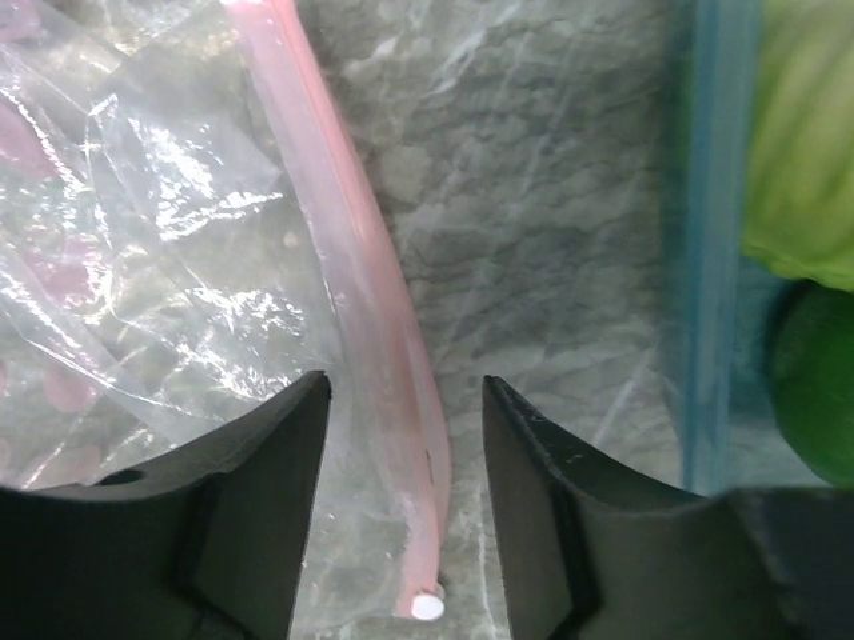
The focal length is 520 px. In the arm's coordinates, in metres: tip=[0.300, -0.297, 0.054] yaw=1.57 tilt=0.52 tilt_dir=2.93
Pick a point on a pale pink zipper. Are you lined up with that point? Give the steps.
Pale pink zipper: at (366, 286)
Spot straight below the gripper: (395, 330)
Gap right in the picture ≈ -0.010 m
Gap up in the picture ≈ 0.017 m
Picture right, in the arm's axes = (cos(yaw), sin(yaw)) = (cos(1.57), sin(1.57)) = (0.001, 1.000)
Picture up, in the arm's axes = (-sin(yaw), cos(yaw)) = (-1.000, 0.001)
Move = gap right × picture right + gap up × picture up = -0.010 × (0.001, 1.000) + 0.017 × (-1.000, 0.001) = (-0.017, -0.010) m
New position = tip + move = (0.300, -0.297) + (-0.017, -0.010) = (0.283, -0.307) m
Length of the move = √((-0.017)² + (-0.010)²) = 0.01972 m
Lined up (within 0.02 m)? 0.01972 < 0.02, so yes
